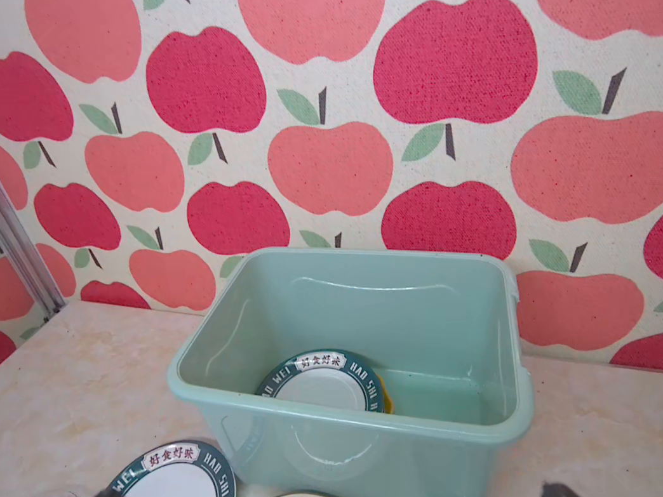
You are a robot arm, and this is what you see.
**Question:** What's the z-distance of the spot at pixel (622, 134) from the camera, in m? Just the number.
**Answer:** 0.492

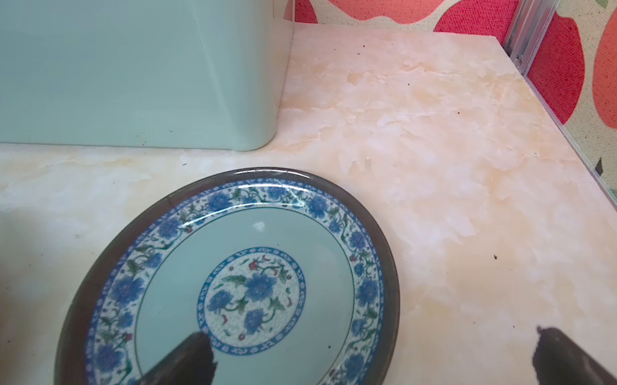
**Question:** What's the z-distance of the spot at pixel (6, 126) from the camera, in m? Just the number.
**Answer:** 0.254

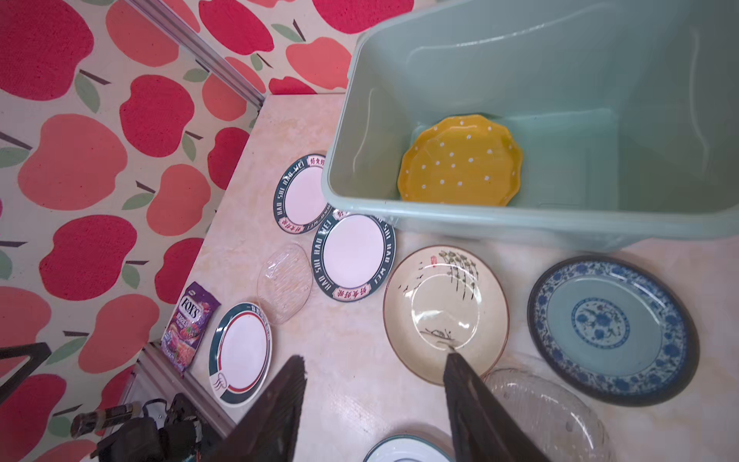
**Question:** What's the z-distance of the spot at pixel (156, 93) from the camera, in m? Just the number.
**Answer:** 0.627

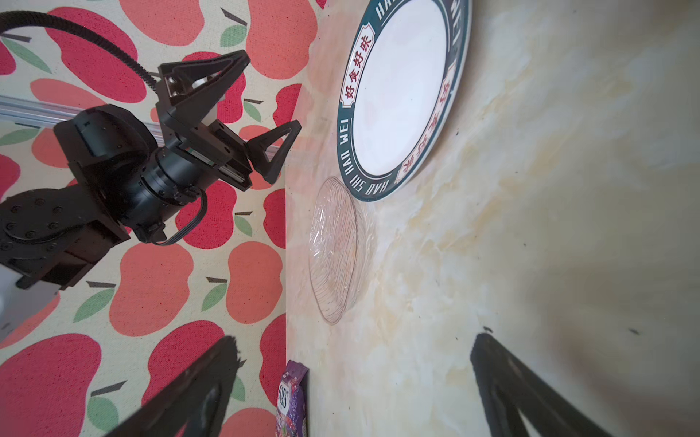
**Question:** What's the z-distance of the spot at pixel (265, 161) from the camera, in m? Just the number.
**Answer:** 0.308

